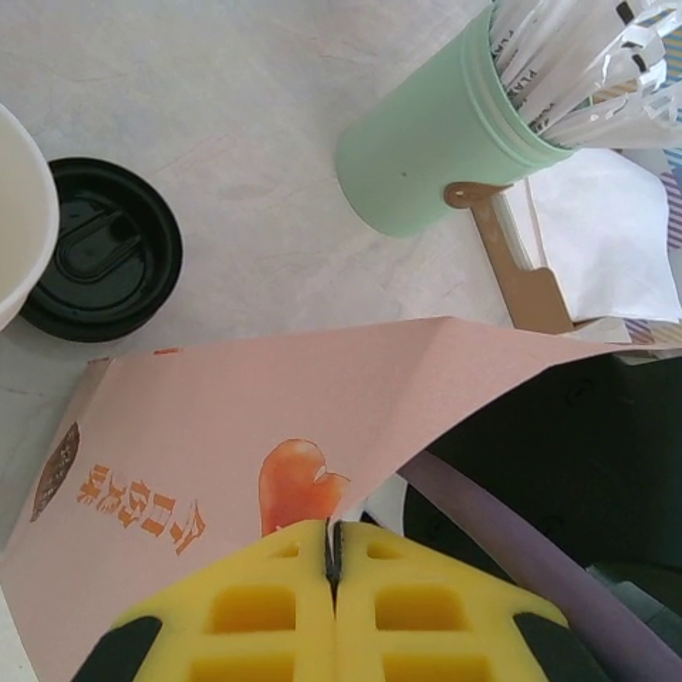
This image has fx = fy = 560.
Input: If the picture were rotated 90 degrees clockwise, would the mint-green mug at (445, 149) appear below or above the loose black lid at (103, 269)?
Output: Below.
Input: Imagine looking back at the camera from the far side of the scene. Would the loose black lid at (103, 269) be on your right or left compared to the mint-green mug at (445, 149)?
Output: Right.
